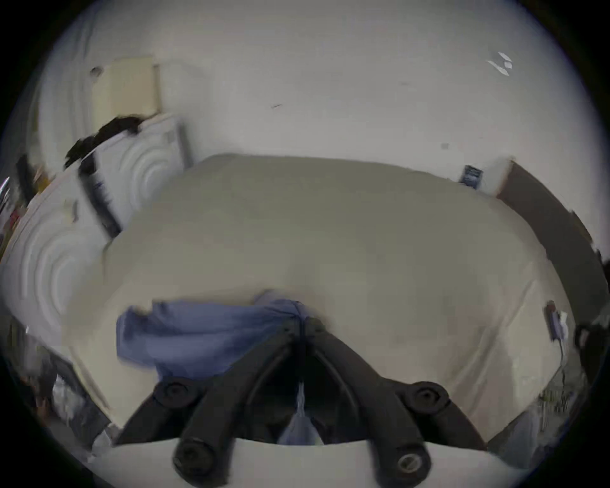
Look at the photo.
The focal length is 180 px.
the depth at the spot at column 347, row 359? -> 6.8 cm.
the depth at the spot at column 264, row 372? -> 5.9 cm.
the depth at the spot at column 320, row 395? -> 6.9 cm.
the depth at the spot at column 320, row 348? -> 7.6 cm.
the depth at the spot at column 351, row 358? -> 6.8 cm.
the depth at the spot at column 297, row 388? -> 7.7 cm.
